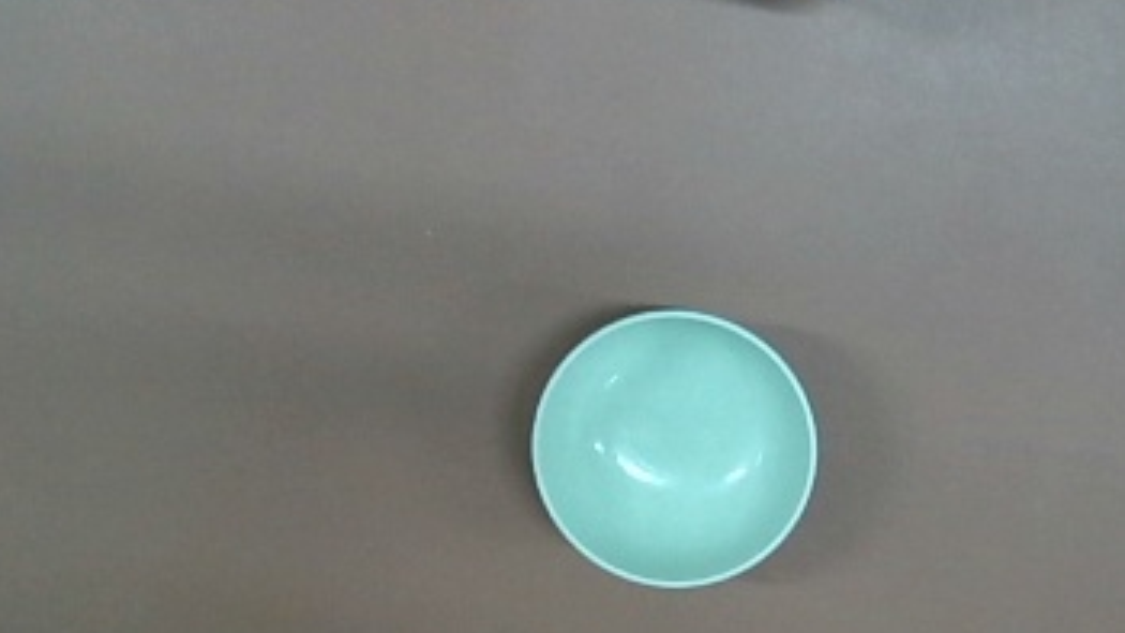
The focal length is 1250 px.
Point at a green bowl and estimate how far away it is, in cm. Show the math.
Position in the image: (673, 428)
Edge pixels: (535, 449), (814, 449)
Size in pixels = 814 − 535 = 279 px
Actual size ≈ 13.8 cm
Distance from the camera = focal length × actual size ÷ size in pixels = 1250 × 13.8 ÷ 279 = 61.8 cm
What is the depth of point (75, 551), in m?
0.660
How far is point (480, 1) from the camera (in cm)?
61.5
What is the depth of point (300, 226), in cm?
63.3
